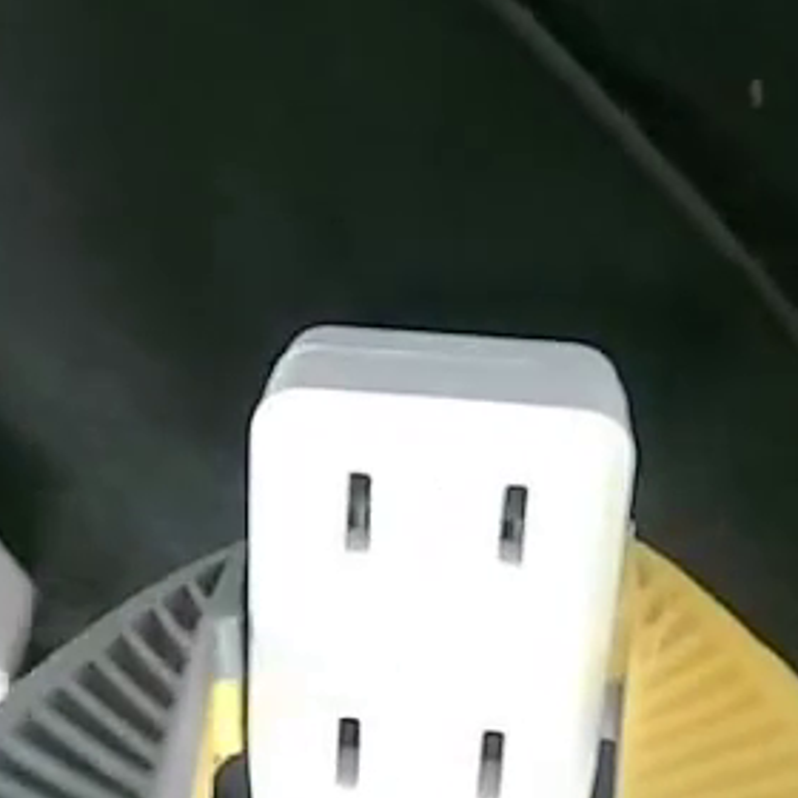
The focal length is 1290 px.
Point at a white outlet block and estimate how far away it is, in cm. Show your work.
Pixel: (437, 477)
Opposite edges: (253, 625), (608, 649)
Span in the image = √((608 - 253)² + (649 - 625)²) = 356 px
Physical span ≈ 3.1 cm
Depth = focal length · physical span / span in the image = 1290 · 3.1 / 356 = 11.2 cm
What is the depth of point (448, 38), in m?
0.107
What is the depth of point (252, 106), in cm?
10.8
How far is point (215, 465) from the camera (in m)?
0.125
